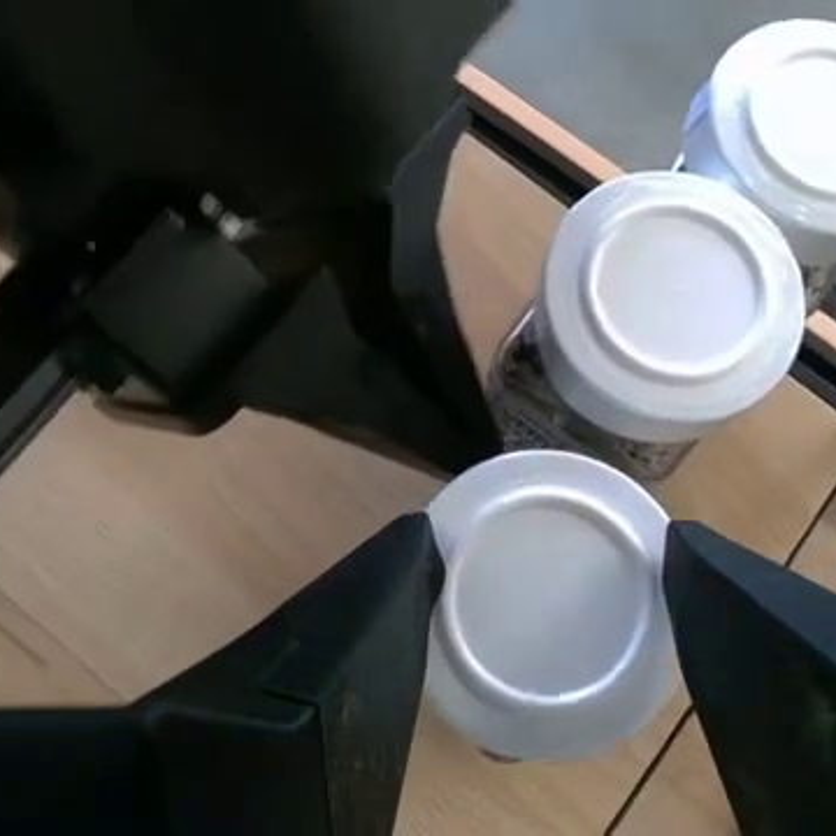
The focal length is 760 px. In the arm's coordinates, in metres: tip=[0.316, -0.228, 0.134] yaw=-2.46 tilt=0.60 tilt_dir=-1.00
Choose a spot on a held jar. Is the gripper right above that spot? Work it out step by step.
Held jar: at (551, 597)
Where the gripper would land: (552, 549)
Error right in the image ≈ -0.001 m
Error up in the image ≈ -0.007 m
Image right, in the arm's axes = (cos(yaw), sin(yaw)) = (cos(-2.46), sin(-2.46)) = (-0.777, -0.630)
Image up, in the arm's axes = (-sin(yaw), cos(yaw)) = (0.630, -0.777)
Move = error right × image right + error up × image up = -0.001 × (-0.777, -0.630) + (-0.007) × (0.630, -0.777) = (-0.004, 0.006) m
Goal = tip + move = (0.316, -0.228) + (-0.004, 0.006) = (0.312, -0.222) m
Distance to move = √((-0.004)² + 0.006²) = 0.007 m
Lined up (within 0.02 m)? 0.007 < 0.02, so yes
